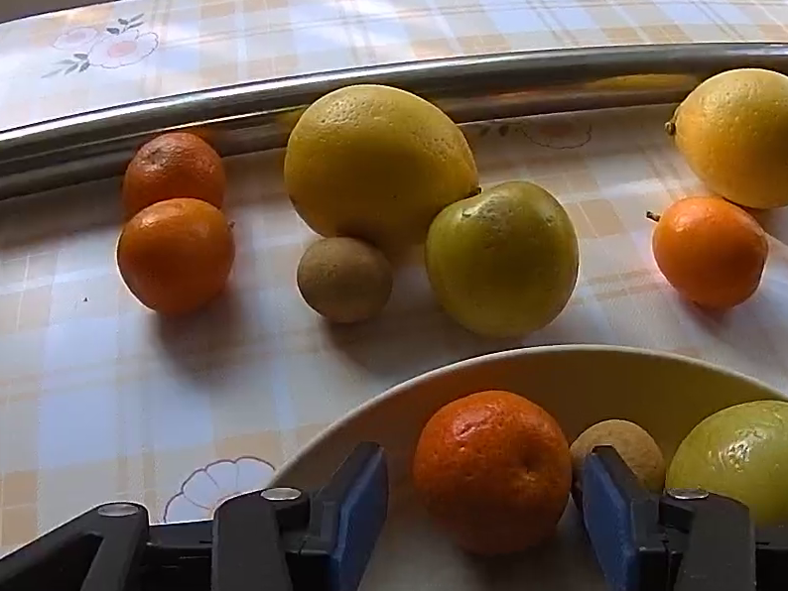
If the orange seen at (492, 463) and the tangerine seen at (707, 244) were accidentally swapped, on which side of the tangerine seen at (707, 244) would the orange seen at (492, 463) then be, right or left?
right
To slide the orange seen at (492, 463) until it touches the tangerine seen at (707, 244), which way, left or right, must the orange seen at (492, 463) be pushed as seen in the image?
right
Switching sharp focus from the orange seen at (492, 463) to the tangerine seen at (707, 244), should the focus distance move nearer or farther?
farther
Comparing closeness to the camera, which of these claims is accurate: the orange seen at (492, 463) is nearer or the tangerine seen at (707, 244) is nearer?
the orange is nearer
